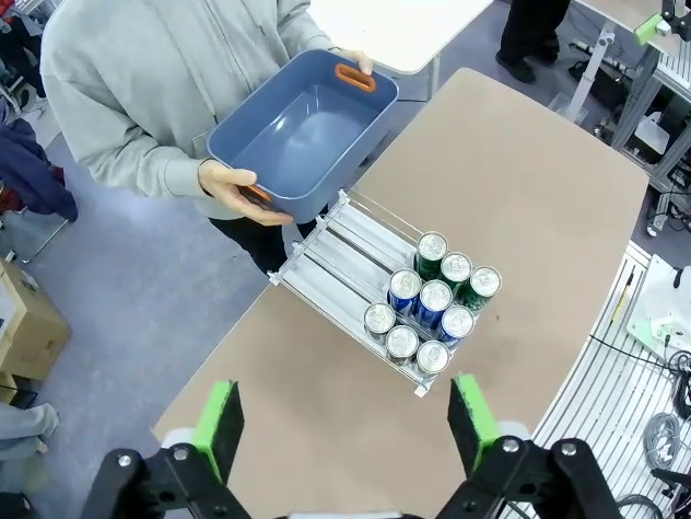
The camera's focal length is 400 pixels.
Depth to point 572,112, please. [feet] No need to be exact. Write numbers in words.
Six feet.
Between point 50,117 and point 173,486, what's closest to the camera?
Point 173,486.
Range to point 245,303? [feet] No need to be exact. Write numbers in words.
Six feet.
